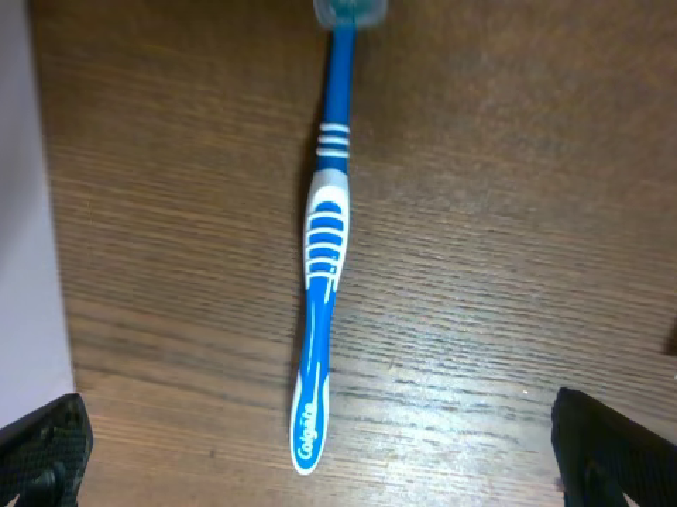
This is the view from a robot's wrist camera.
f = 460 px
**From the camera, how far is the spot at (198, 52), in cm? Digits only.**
13.0

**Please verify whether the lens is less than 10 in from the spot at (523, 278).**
yes

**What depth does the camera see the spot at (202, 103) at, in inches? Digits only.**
5.3

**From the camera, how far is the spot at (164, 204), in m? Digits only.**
0.143

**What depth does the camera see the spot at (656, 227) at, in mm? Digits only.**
157

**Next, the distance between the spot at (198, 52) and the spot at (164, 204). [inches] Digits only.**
1.9

